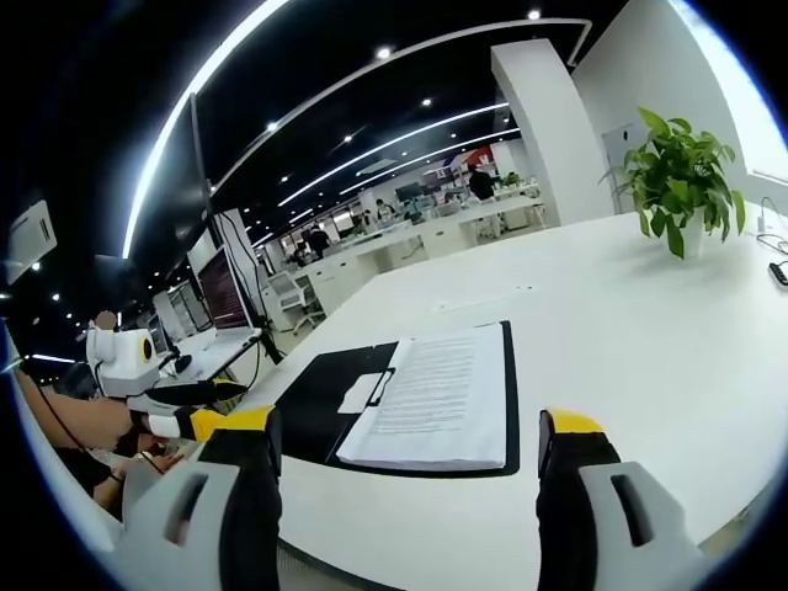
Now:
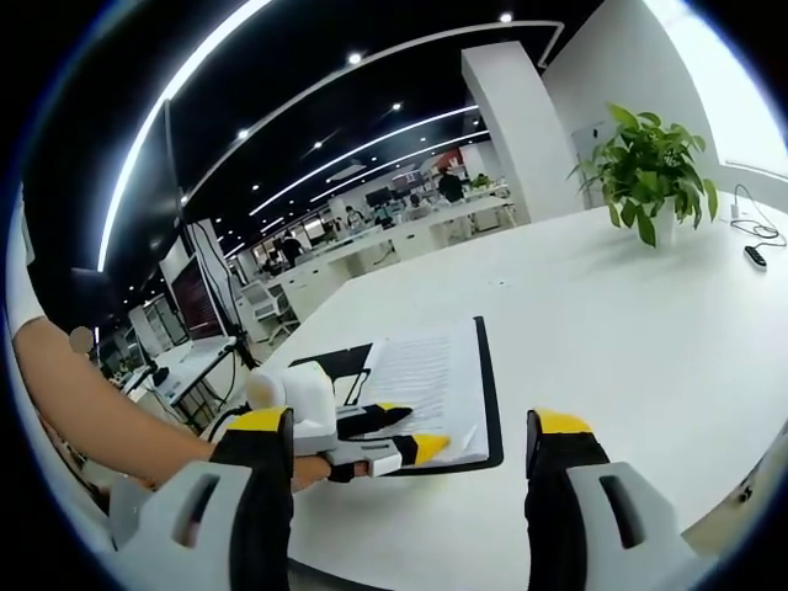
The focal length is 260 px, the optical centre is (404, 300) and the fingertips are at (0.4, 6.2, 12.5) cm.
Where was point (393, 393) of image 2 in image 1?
[416, 392]
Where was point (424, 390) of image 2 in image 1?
[447, 391]
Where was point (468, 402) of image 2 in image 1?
[490, 403]
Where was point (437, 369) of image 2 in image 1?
[461, 371]
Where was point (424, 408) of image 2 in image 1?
[446, 409]
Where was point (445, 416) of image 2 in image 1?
[465, 418]
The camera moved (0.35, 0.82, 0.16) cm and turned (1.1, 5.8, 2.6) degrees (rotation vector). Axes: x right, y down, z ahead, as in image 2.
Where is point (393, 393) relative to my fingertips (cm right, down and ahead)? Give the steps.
Same point in image 1: (416, 392)
Lens distortion: small
With the camera's turn undone = (416, 392) rotated by (-1.1, -5.8, -2.6) degrees = (394, 398)
Parallax in y = 398 - 393 = 5 px, too small to triangulate
Estimated depth ~ 37.0 cm
Right of the camera ~ -1.7 cm
Down from the camera ~ 13.8 cm
Offset = (right, down, depth) - fingertips = (-1.7, 13.8, 37.0) - (0.4, 6.2, 12.5) = (-2.1, 7.6, 24.5) cm
Between the fingers? no
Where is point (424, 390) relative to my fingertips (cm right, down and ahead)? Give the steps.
Same point in image 1: (447, 391)
Lens distortion: small
With the camera's turn undone = (447, 391) rotated by (-1.1, -5.8, -2.6) degrees = (425, 394)
Parallax in y = 394 - 390 = 4 px, too small to triangulate
Estimated depth ~ 35.2 cm
Right of the camera ~ 2.8 cm
Down from the camera ~ 12.7 cm
Offset = (right, down, depth) - fingertips = (2.8, 12.7, 35.2) - (0.4, 6.2, 12.5) = (2.4, 6.5, 22.7) cm
Between the fingers? no
